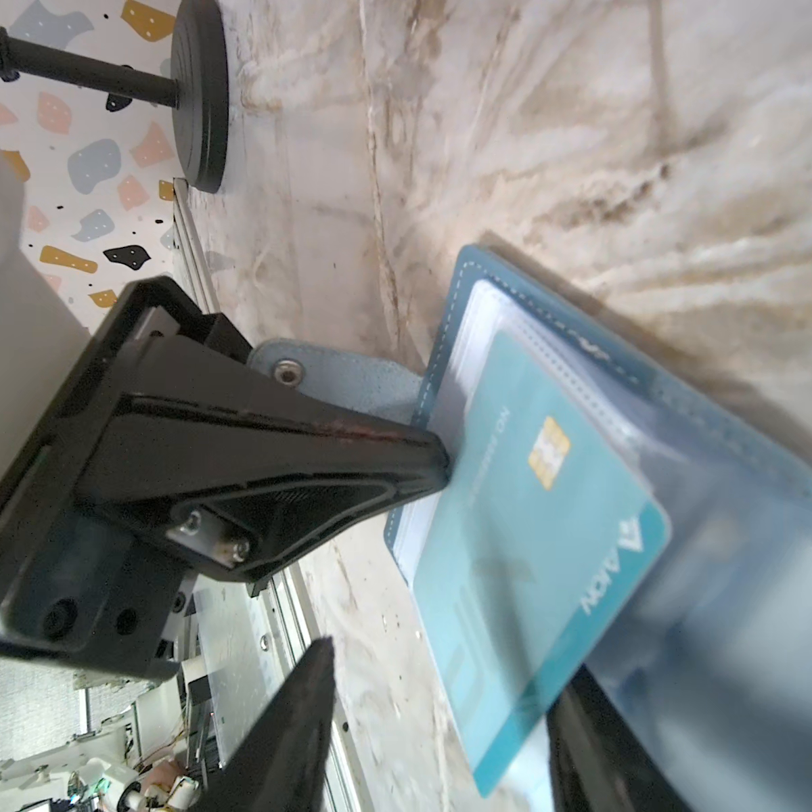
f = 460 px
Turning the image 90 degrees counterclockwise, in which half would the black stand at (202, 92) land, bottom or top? bottom
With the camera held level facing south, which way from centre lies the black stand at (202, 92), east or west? east
